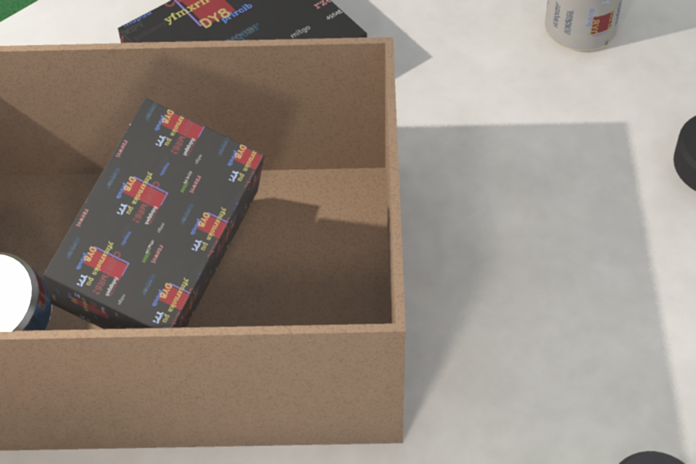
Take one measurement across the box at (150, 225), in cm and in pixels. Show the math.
Actual size ≈ 11.7 cm
Opposite edges: (89, 193), (220, 262)
Apparent size = sqrt((220 - 89)^2 + (262 - 193)^2) = 148 px
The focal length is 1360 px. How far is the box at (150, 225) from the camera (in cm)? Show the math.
Distance = focal length * actual size / apparent size = 1360 * 11.7 / 148 = 107.5 cm
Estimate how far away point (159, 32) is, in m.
1.33
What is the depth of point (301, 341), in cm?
99.4
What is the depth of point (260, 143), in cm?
126.5
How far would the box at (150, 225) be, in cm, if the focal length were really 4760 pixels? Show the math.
Distance = focal length * actual size / apparent size = 4760 * 11.7 / 148 = 376.3 cm
